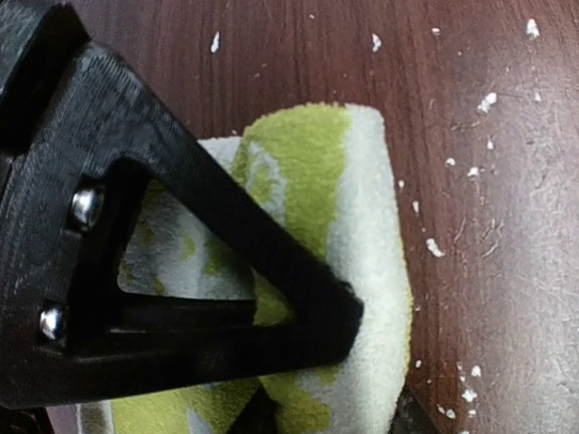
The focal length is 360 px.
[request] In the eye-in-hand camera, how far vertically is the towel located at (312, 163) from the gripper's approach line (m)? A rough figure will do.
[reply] up 0.06
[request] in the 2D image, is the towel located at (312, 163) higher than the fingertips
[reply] yes
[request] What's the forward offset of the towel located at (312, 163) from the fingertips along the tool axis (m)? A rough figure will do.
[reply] 0.01
